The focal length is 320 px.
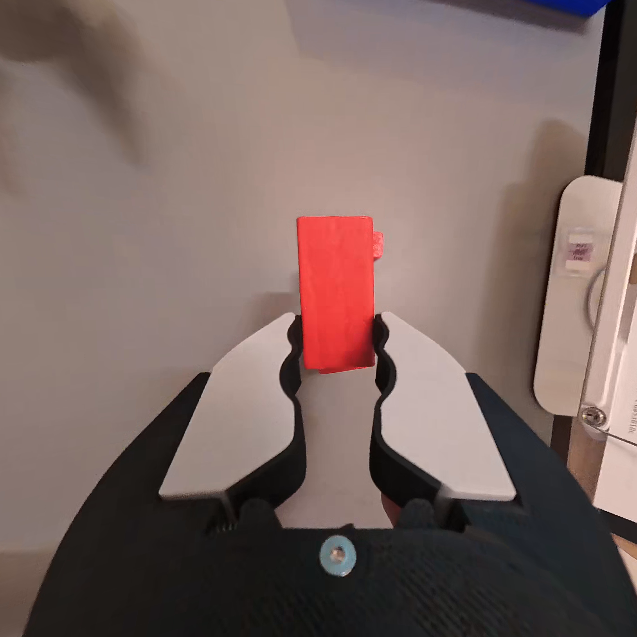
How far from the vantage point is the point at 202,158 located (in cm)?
26.0

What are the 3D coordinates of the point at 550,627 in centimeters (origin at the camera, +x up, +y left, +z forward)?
(-4.2, -3.1, 3.8)

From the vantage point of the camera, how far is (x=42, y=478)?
24.3 centimetres

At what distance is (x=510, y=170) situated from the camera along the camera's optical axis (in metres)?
0.29

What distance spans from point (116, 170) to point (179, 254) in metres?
0.07

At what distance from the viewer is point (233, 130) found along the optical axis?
26.2 cm

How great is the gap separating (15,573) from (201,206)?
309mm

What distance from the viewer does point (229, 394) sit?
87 millimetres

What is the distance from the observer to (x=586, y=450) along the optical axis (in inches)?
7.41

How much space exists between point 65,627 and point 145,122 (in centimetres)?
29.9

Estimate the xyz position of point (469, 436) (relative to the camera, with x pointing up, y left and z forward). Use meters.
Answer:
(-0.028, -0.036, 0.070)

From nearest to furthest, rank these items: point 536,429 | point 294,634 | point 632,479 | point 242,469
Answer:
1. point 294,634
2. point 242,469
3. point 632,479
4. point 536,429

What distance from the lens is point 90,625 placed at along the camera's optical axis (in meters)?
0.04

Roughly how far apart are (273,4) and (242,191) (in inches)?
5.86

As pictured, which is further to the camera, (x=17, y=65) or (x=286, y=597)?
(x=17, y=65)

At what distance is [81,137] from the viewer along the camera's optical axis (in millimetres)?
252

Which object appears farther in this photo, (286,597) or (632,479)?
(632,479)

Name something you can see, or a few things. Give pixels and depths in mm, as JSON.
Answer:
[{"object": "red block", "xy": [336, 293], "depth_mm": 127}]
